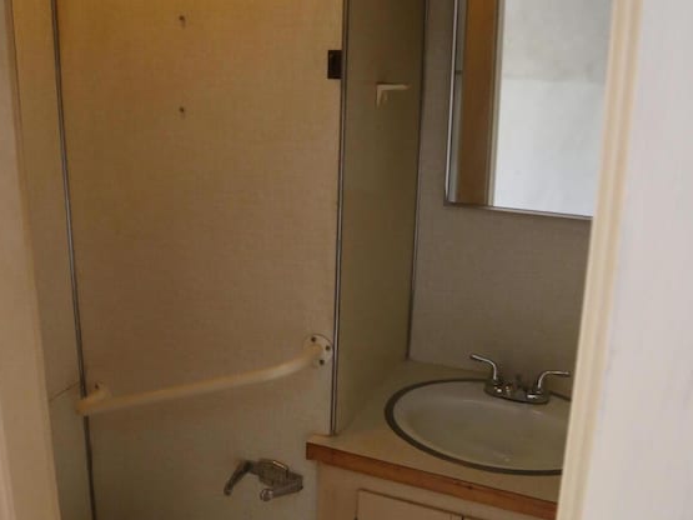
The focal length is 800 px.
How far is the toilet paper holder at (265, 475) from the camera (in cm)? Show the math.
Edges: (229, 476), (304, 487)
Actual span ≈ 17.6 cm
Span in pixels = √((304 − 229)² + (487 − 476)²) = 76 px
Distance from the camera = focal length × actual span / span in pixels = 800 × 17.6 / 76 = 185.3 cm
